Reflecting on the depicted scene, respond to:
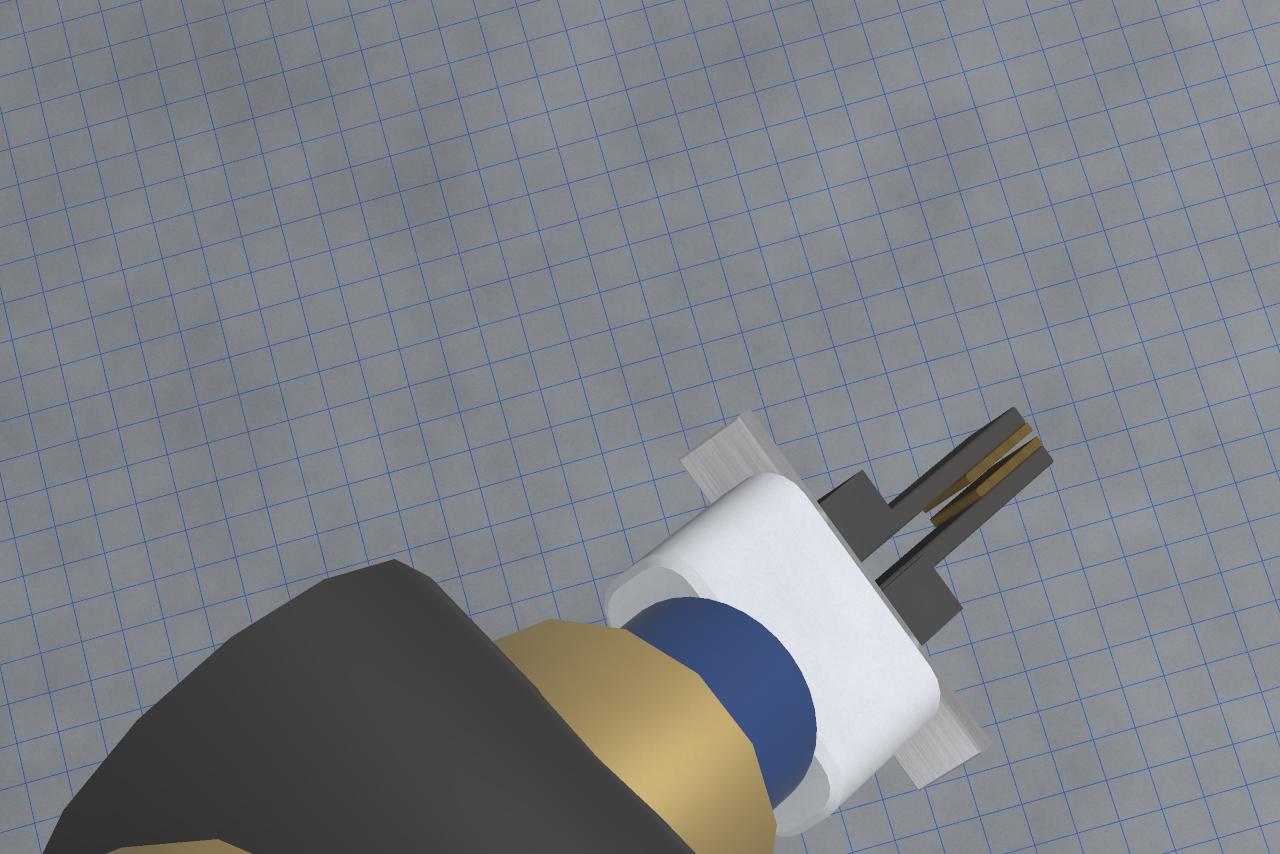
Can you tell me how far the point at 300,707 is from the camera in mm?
739

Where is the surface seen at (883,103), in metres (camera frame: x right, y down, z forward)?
(0.083, -0.110, 1.412)

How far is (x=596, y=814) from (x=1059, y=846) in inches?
23.25

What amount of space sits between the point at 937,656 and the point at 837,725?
480 mm

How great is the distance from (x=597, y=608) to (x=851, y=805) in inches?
4.21

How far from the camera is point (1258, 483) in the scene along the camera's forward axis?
1353 mm

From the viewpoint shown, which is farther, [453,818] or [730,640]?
[730,640]

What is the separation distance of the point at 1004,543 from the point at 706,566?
502 millimetres

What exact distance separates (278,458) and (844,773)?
1.814ft

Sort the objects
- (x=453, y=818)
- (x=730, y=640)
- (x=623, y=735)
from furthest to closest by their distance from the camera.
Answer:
(x=730, y=640) > (x=623, y=735) > (x=453, y=818)

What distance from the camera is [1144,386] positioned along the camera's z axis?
4.488ft

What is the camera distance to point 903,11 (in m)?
1.424

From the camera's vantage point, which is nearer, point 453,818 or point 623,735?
point 453,818

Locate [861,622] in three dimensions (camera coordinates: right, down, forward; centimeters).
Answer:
(4.8, 4.2, 88.8)

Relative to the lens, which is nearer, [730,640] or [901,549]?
[730,640]

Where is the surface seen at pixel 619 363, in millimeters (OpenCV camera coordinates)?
(-7, -21, 1387)

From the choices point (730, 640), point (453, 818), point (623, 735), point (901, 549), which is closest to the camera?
point (453, 818)

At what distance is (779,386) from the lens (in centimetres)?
137.9

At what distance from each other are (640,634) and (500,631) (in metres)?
0.519

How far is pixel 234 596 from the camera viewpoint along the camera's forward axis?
1.369 meters

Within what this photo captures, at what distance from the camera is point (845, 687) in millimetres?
873

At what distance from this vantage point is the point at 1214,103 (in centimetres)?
140.2

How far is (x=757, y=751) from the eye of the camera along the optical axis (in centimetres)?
83.0
